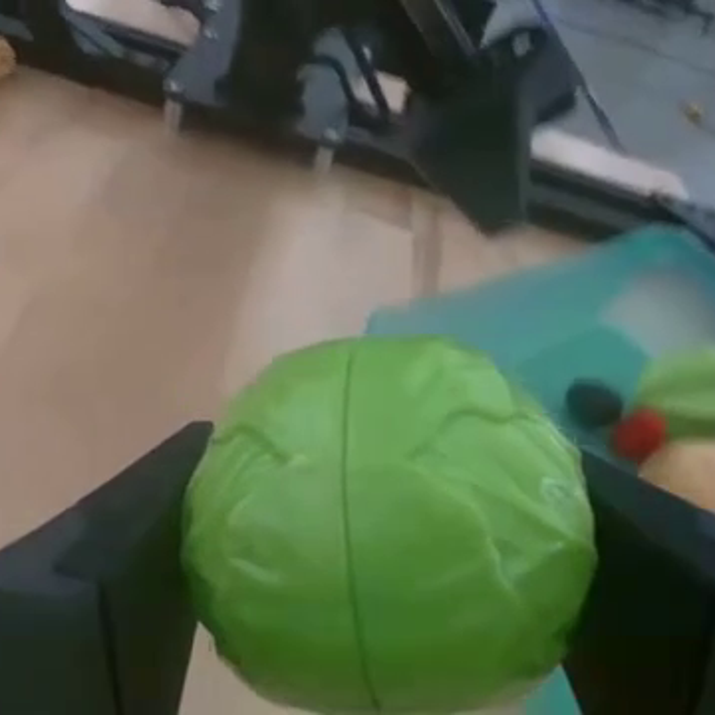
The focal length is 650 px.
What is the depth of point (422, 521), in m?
0.065
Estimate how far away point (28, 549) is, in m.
0.063
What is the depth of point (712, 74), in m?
3.940
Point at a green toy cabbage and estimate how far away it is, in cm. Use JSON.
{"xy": [392, 557], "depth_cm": 6.6}
